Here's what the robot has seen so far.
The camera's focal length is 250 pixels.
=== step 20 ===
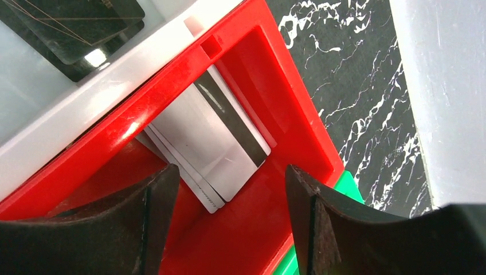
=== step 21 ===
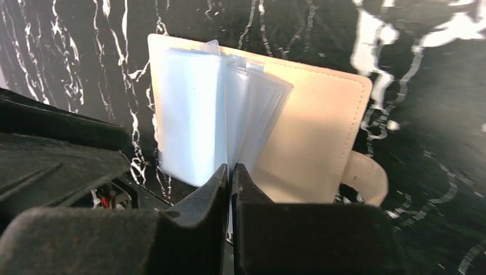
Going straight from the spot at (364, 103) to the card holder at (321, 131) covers 2.7 centimeters.
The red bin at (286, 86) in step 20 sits 12.4 centimeters from the camera.
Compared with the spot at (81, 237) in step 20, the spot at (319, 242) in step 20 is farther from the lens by 2.5 centimeters.
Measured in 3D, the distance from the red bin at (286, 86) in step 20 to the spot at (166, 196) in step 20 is 8.2 centimeters.
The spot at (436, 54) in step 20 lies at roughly 33.7 centimeters from the camera.
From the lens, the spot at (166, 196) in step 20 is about 12.4 centimeters away.
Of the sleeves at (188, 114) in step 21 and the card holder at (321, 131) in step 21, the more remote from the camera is the sleeves.
